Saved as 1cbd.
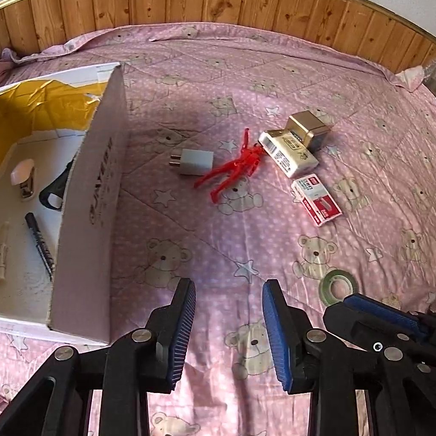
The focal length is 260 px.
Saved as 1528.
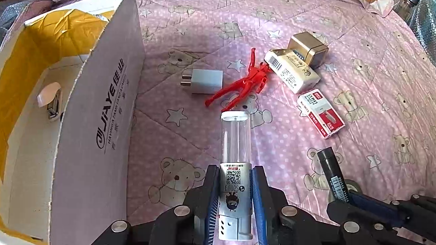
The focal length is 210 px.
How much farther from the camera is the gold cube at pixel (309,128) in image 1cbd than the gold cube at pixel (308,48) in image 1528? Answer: 57 millimetres.
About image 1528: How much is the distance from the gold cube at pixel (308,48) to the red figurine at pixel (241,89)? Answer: About 127 millimetres.
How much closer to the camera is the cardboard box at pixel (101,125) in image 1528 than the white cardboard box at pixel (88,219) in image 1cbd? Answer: 48 millimetres.
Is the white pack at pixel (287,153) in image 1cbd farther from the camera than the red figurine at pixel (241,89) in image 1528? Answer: Yes.
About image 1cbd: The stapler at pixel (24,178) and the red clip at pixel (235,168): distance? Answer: About 289 millimetres.
